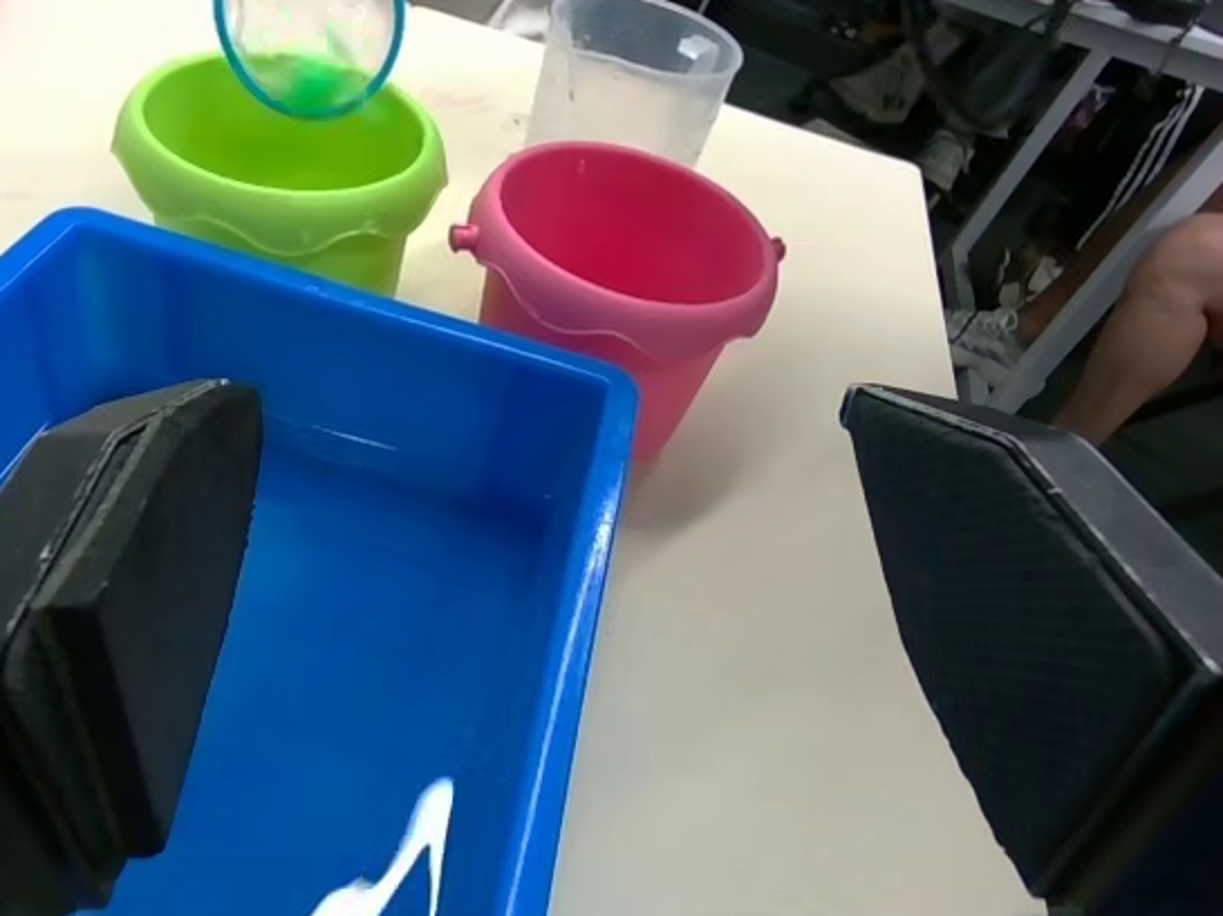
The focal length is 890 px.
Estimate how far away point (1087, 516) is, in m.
0.06
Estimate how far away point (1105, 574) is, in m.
0.06
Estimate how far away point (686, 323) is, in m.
0.29
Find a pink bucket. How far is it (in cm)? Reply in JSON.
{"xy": [619, 256], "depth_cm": 37.1}
